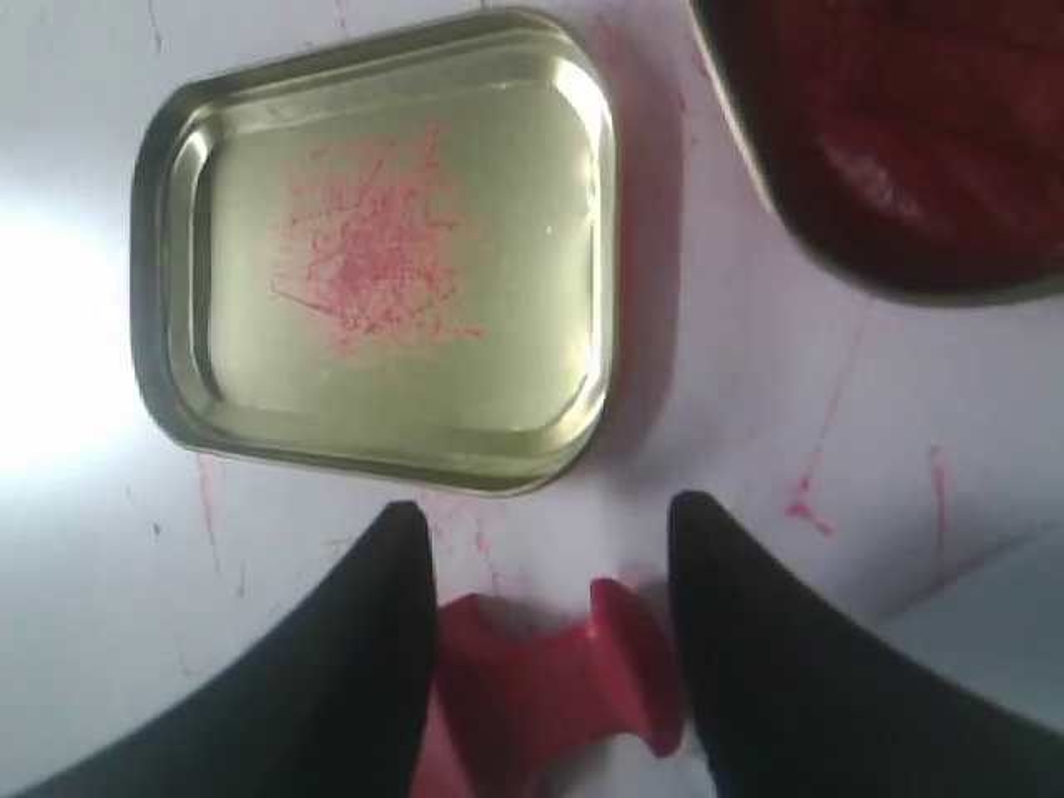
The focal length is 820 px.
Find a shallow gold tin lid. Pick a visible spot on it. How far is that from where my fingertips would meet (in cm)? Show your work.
Where the fingertips would meet: at (525, 580), depth ≈ 12.0 cm
Shallow gold tin lid: at (374, 223), depth ≈ 18.4 cm
Forward = object depth - fingertip depth = 18.4 - 12.0 = 6.4 cm
Right of the fingertips ≈ -3.4 cm
Down from the fingertips ≈ -6.3 cm
Distance = √(forward² + right² + down²) = √(6.4² + (-3.4)² + (-6.3)²) = 9.6 cm
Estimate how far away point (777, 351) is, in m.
0.14
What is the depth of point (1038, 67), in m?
0.11
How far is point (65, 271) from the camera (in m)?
0.25
